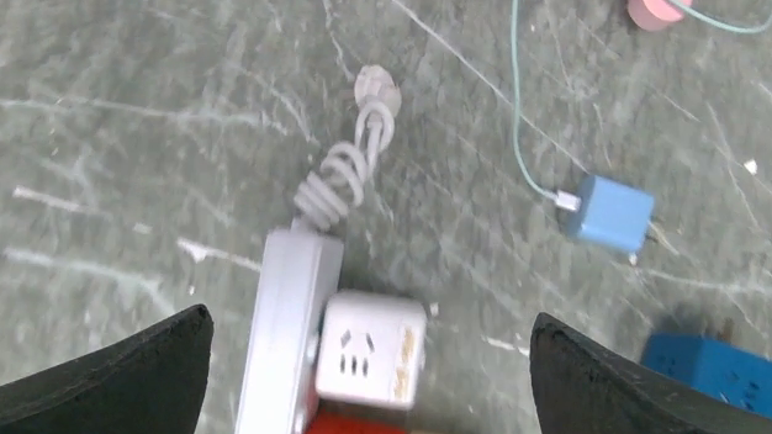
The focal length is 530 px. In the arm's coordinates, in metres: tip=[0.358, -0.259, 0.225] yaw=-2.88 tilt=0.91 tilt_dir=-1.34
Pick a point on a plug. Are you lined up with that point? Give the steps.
Plug: at (374, 324)
Where the gripper would land if it went straight down: (374, 291)
Offset right in the image ≈ 0.000 m
Offset up in the image ≈ -0.018 m
Image right, in the arm's axes = (cos(yaw), sin(yaw)) = (cos(-2.88), sin(-2.88)) = (-0.966, -0.259)
Image up, in the arm's axes = (-sin(yaw), cos(yaw)) = (0.259, -0.966)
Move = offset right × image right + offset up × image up = 0.000 × (-0.966, -0.259) + (-0.018) × (0.259, -0.966) = (-0.005, 0.017) m
Goal = tip + move = (0.358, -0.259) + (-0.005, 0.017) = (0.353, -0.242) m
Distance to move = √((-0.005)² + 0.017²) = 0.018 m
Lined up (within 0.02 m)? 0.018 < 0.02, so yes
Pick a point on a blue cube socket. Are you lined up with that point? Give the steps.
Blue cube socket: at (611, 220)
Where the gripper would land if it went straight down: (374, 291)
Offset right in the image ≈ 0.151 m
Offset up in the image ≈ 0.046 m
Image right, in the arm's axes = (cos(yaw), sin(yaw)) = (cos(-2.88), sin(-2.88)) = (-0.966, -0.259)
Image up, in the arm's axes = (-sin(yaw), cos(yaw)) = (0.259, -0.966)
Move = offset right × image right + offset up × image up = 0.151 × (-0.966, -0.259) + 0.046 × (0.259, -0.966) = (-0.134, -0.084) m
Goal = tip + move = (0.358, -0.259) + (-0.134, -0.084) = (0.224, -0.343) m
Distance to move = √((-0.134)² + (-0.084)²) = 0.158 m
Lined up (within 0.02 m)? 0.158 ≥ 0.02, so no
